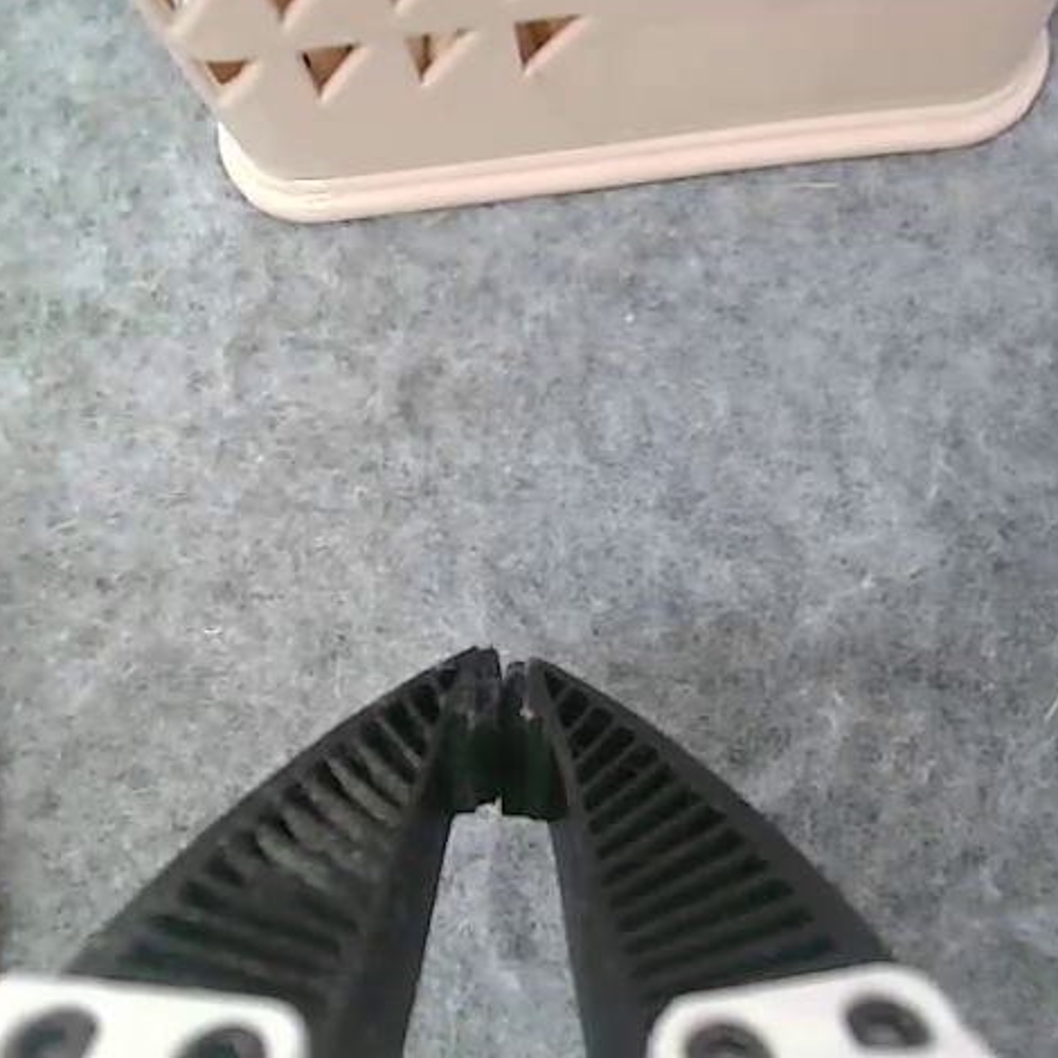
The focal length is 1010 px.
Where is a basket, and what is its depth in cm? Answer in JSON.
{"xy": [611, 147], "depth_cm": 17.5}
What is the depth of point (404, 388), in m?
0.173
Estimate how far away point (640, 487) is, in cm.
16.5
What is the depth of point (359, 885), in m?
0.087
